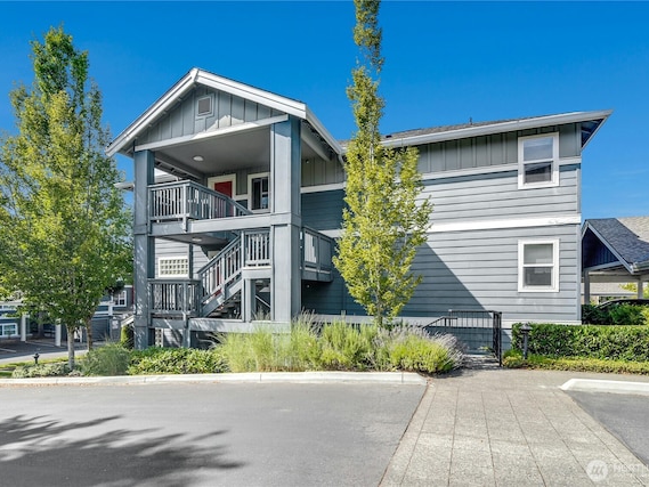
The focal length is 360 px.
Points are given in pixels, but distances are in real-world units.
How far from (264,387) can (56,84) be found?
11459 millimetres

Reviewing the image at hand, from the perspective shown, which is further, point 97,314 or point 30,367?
point 97,314

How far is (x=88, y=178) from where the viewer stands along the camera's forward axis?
36.5 ft

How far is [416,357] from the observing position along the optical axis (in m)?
7.24

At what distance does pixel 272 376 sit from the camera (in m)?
7.29

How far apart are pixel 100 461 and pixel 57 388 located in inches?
247

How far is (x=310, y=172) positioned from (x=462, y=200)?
17.3 ft

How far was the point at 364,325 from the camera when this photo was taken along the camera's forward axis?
8511 millimetres

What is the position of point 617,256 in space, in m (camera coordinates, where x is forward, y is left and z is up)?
(12.29, -10.13, -0.43)

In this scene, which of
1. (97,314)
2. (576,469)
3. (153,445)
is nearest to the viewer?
(576,469)

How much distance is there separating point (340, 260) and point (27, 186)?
9591 mm

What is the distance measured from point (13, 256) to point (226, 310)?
5.87 metres

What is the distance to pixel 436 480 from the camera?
3.29 m

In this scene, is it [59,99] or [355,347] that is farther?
[59,99]

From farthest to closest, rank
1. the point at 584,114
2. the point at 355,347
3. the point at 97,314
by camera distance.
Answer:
the point at 97,314 > the point at 584,114 > the point at 355,347

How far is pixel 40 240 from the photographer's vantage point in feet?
32.9

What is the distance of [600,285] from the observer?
35.9 metres

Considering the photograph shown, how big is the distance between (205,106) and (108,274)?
19.6 ft

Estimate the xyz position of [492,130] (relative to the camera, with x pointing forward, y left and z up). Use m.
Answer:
(10.45, -4.92, 3.31)

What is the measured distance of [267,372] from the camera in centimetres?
772

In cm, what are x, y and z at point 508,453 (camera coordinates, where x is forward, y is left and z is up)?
(384, -198, -226)

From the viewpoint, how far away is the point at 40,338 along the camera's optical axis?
25.3 meters

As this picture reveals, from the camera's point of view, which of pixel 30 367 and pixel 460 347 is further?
pixel 30 367
